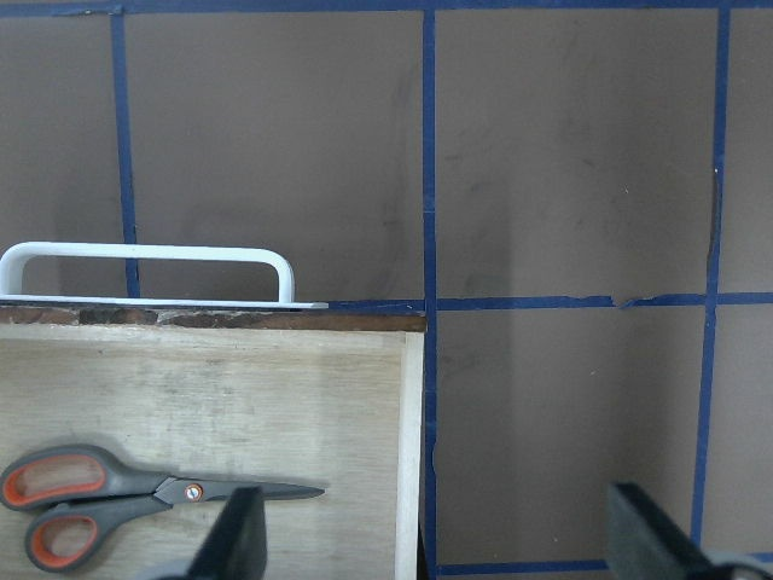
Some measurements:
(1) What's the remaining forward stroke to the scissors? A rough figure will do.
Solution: 184 millimetres from the fingertips.
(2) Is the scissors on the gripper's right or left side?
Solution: Left, as far as I can tell.
